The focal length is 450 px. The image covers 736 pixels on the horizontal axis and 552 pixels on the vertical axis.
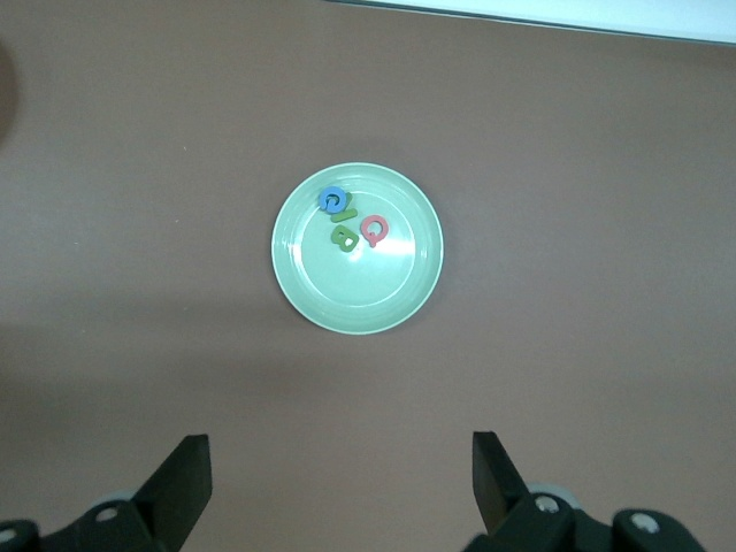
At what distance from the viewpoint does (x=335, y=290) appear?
1.739 ft

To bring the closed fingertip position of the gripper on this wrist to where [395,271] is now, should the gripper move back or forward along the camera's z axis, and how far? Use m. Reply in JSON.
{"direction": "forward", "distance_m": 0.369}

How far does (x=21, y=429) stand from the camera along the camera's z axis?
0.524 m

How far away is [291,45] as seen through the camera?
52.8cm

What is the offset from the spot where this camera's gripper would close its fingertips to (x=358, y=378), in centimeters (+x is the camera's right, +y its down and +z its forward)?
(-0.4, 6.2, 37.4)

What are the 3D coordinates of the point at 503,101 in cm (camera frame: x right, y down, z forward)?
(16.1, -21.4, 53.9)

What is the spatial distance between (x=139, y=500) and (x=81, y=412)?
513 mm

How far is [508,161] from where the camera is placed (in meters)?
0.540

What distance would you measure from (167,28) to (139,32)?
0.033 metres

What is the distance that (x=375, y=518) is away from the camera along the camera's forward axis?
1.778 ft

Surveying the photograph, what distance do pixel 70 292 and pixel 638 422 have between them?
0.711m

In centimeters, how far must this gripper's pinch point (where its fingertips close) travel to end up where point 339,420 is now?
39.2

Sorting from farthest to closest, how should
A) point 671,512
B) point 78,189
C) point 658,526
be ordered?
1. point 671,512
2. point 78,189
3. point 658,526

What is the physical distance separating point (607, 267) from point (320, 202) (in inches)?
14.19

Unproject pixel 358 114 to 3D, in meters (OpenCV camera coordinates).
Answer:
(-0.015, -0.196, 0.533)

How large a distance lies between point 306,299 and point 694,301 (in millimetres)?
481

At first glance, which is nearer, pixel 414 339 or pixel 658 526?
pixel 658 526

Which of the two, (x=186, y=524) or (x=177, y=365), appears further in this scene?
(x=177, y=365)

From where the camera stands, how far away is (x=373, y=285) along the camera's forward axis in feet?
1.747

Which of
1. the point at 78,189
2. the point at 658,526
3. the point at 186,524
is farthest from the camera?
the point at 78,189

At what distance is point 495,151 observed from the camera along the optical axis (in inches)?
21.25

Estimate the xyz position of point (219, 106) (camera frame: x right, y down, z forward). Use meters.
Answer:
(-0.180, -0.204, 0.526)

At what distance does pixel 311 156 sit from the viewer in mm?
532

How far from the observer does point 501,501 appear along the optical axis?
11.5 cm

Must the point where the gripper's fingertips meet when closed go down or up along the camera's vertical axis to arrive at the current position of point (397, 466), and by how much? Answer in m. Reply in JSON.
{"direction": "down", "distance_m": 0.170}

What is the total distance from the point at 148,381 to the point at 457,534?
1.377 feet

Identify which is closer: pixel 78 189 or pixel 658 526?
pixel 658 526
